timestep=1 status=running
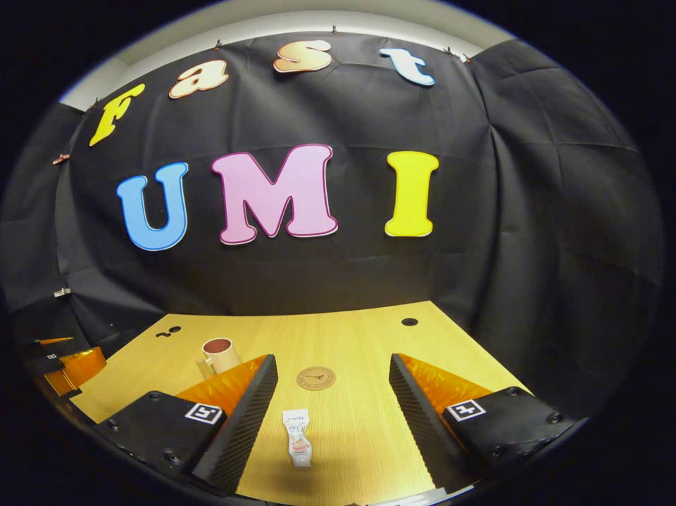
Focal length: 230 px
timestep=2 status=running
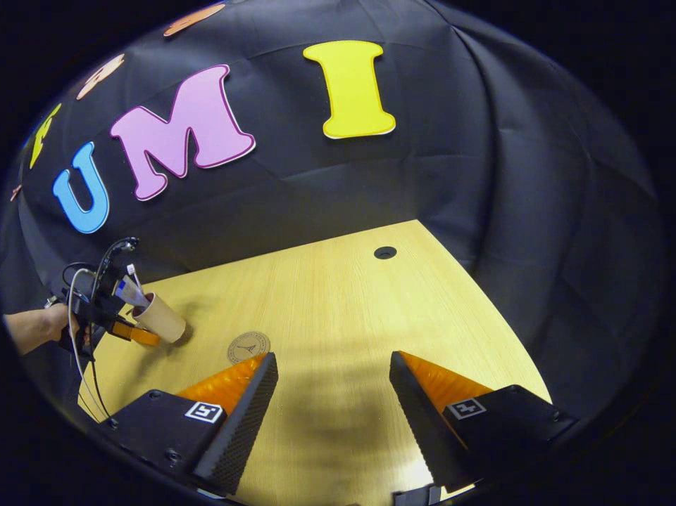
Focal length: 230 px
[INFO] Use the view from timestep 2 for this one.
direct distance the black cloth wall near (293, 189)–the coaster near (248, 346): 40.3 centimeters.
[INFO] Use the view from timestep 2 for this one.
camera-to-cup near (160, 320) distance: 31.4 centimeters.
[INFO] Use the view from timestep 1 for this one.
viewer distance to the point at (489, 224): 72.4 centimeters.
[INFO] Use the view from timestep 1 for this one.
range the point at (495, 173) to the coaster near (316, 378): 97.1 centimeters.
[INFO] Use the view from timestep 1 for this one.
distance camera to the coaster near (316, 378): 43.0 centimeters.
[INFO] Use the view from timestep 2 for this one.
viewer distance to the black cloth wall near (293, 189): 51.4 centimeters.
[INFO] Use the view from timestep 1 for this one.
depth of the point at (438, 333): 57.7 centimeters.
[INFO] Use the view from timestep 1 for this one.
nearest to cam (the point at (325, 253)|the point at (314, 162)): The point at (314, 162).
